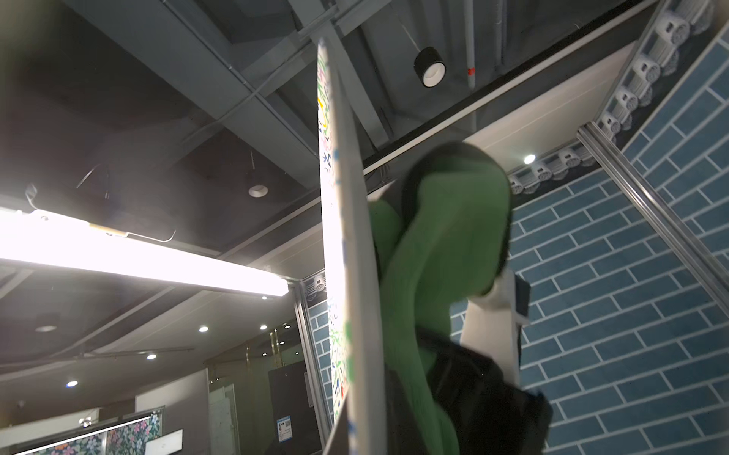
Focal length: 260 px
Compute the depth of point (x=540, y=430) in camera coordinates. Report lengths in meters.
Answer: About 0.15 m.
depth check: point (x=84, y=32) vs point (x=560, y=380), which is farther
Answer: Point (x=84, y=32).
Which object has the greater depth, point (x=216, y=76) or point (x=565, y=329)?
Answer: Point (x=216, y=76).
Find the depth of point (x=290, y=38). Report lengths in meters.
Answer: About 1.38 m.
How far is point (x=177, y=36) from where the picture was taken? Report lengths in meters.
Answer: About 1.21 m.
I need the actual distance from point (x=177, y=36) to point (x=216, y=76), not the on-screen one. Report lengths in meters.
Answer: About 0.21 m.
